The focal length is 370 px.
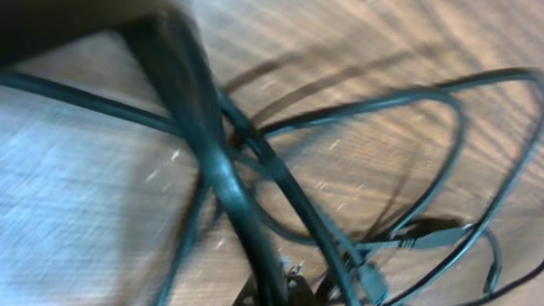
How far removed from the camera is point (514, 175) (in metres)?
0.260

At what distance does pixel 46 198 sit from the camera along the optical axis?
0.339 ft

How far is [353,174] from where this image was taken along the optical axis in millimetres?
166

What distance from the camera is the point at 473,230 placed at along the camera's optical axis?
0.275 meters

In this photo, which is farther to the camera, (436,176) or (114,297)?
(436,176)

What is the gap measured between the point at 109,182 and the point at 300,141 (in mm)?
67

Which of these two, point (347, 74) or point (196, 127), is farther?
point (347, 74)

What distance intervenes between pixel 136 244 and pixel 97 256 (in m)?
0.013

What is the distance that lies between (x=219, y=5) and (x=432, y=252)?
236mm

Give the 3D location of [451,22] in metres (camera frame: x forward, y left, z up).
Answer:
(0.146, -0.073, 0.053)

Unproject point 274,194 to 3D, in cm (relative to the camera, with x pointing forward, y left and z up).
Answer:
(14.6, -0.1, -1.7)

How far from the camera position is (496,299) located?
43.5 cm

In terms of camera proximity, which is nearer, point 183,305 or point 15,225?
point 15,225

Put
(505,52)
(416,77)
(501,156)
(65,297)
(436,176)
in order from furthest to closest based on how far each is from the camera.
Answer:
(501,156) → (436,176) → (505,52) → (416,77) → (65,297)

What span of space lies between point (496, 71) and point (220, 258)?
0.161 meters

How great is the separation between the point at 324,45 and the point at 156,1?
56 millimetres

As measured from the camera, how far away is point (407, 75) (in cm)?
15.0

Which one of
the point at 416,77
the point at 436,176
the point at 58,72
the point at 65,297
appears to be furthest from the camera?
the point at 436,176

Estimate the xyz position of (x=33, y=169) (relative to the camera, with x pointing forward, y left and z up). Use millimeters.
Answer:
(97, 63, -4)

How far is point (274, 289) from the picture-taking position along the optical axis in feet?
0.259

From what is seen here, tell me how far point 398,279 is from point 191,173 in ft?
0.638

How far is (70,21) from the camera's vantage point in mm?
85

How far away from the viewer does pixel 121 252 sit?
0.125 m
